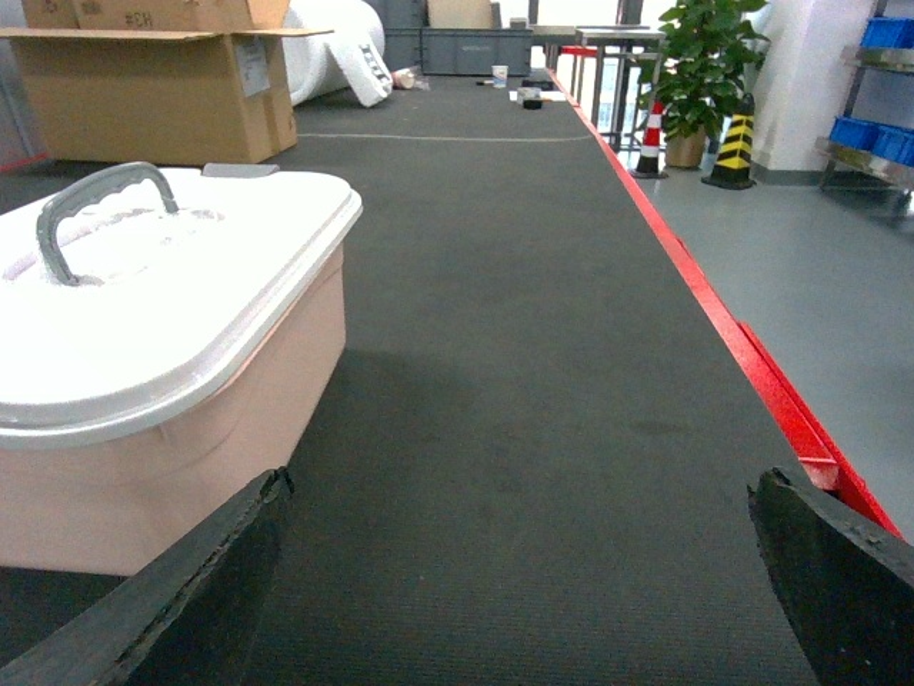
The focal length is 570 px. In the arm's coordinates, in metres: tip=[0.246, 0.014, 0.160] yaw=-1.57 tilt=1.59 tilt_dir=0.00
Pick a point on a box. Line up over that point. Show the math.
Box: at (159, 415)
Where the gripper would land: below the picture
Error right in the picture ≈ -0.136 m
Error up in the picture ≈ 0.112 m
Picture right, in the arm's axes = (cos(yaw), sin(yaw)) = (cos(-1.57), sin(-1.57)) = (0.001, -1.000)
Picture up, in the arm's axes = (-sin(yaw), cos(yaw)) = (1.000, 0.001)
Move = error right × picture right + error up × picture up = -0.136 × (0.001, -1.000) + 0.112 × (1.000, 0.001) = (0.112, 0.136) m
Goal = tip + move = (0.246, 0.014) + (0.112, 0.136) = (0.358, 0.150) m
Length of the move = √(0.112² + 0.136²) = 0.176 m
Already lined up (within 0.02 m)? 0.176 ≥ 0.02, so no
